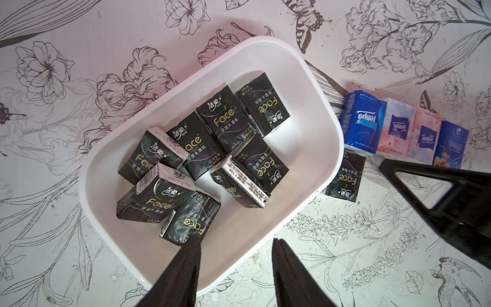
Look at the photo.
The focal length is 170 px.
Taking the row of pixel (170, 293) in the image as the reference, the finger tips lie above it.
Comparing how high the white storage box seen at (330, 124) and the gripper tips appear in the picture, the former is higher.
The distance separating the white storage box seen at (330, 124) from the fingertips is 15.8 cm.
